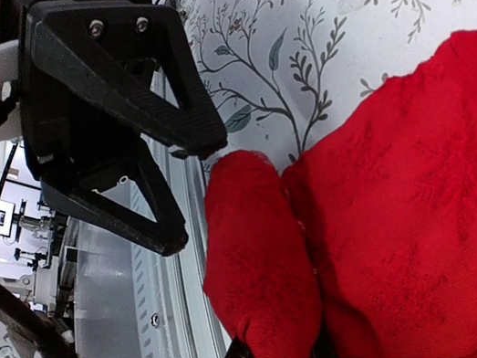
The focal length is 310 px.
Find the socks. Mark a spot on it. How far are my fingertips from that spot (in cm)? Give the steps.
Where the fingertips would meet: at (282, 336), depth ~ 9.3 cm
Socks: at (258, 270), depth ~ 8.5 cm
Forward = object depth - fingertip depth = 8.5 - 9.3 = -0.8 cm
Right of the fingertips ~ -0.7 cm
Down from the fingertips ~ -2.6 cm
Straight-line distance = sqrt(forward**2 + right**2 + down**2) = sqrt((-0.8)**2 + (-0.7)**2 + (-2.6)**2) = 2.8 cm
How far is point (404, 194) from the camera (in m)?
0.080
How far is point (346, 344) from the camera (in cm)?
7.9
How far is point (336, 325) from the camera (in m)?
0.084
